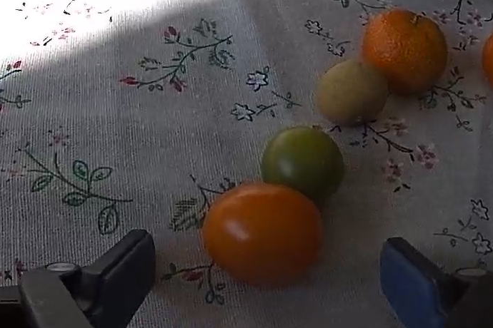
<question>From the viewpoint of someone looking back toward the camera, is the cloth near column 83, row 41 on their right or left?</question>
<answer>right</answer>
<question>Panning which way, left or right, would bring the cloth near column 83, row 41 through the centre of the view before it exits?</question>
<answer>left</answer>
